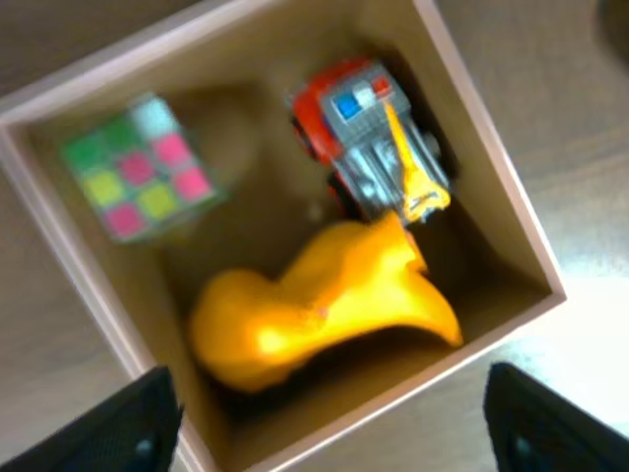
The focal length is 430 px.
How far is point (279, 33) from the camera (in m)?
0.226
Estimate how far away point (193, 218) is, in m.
0.276
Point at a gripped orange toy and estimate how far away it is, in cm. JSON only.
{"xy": [354, 289], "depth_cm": 20.4}
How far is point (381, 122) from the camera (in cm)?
21.0
